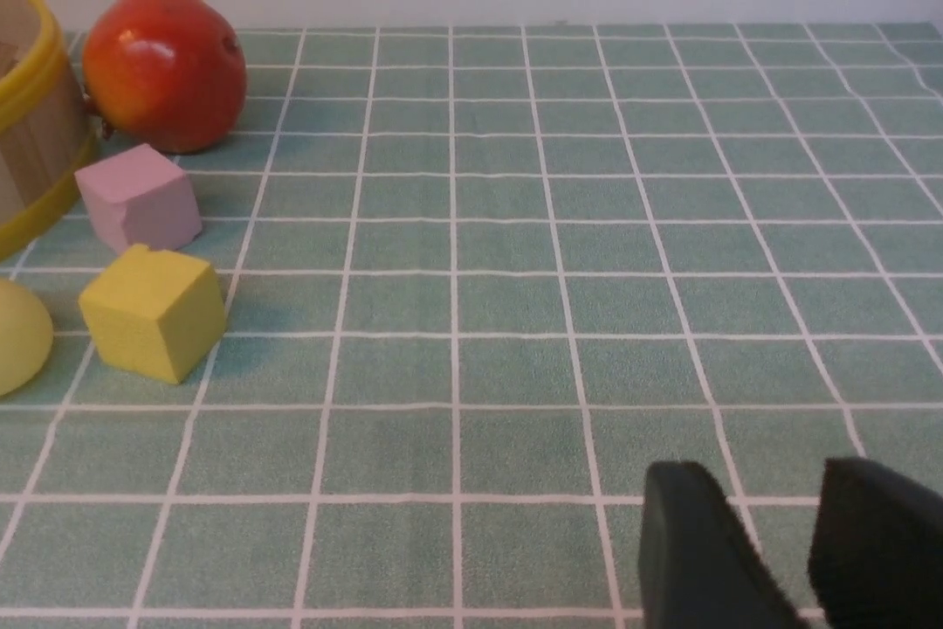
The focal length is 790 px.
object width the yellow cube @ (149, 304):
55 millimeters
